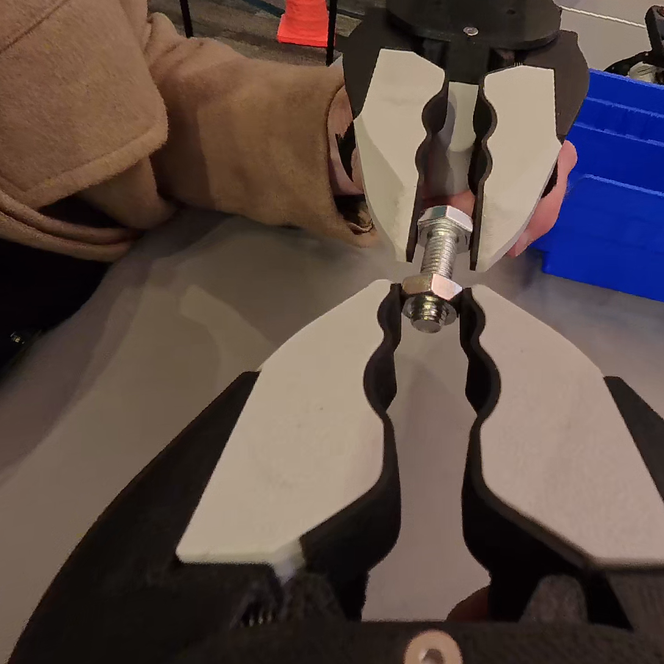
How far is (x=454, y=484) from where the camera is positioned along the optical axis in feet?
0.898

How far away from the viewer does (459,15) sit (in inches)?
7.42

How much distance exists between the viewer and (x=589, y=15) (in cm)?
115.6

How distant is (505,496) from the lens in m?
0.069

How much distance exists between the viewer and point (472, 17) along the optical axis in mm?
187

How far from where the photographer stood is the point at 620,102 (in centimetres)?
43.5

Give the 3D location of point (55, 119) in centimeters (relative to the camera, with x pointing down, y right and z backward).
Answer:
(-10.4, -12.7, -26.9)

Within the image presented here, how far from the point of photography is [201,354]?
1.104 ft

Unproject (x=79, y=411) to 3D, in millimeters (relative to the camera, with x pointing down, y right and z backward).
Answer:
(43, -133, -311)

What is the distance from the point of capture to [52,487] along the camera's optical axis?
282 mm

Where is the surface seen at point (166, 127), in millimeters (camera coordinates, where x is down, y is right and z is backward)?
(-125, -94, -323)

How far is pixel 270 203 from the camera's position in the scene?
14.50 inches

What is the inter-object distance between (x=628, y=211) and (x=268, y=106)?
25.7 cm
